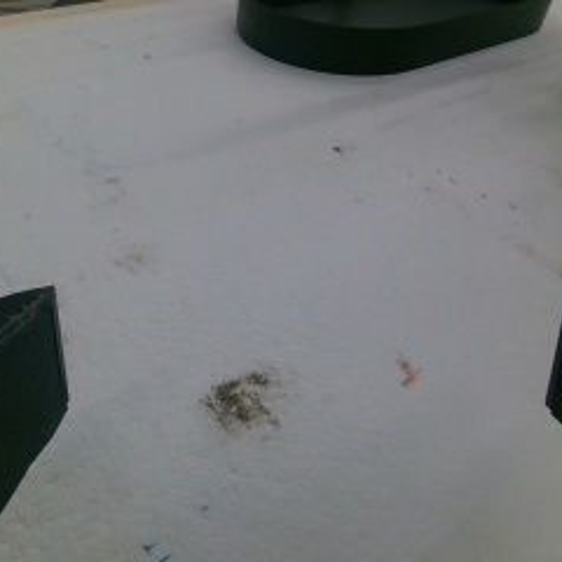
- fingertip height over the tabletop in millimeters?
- 52 millimeters
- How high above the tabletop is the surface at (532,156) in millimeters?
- 0 millimeters
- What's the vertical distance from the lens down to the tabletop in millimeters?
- 137 millimeters
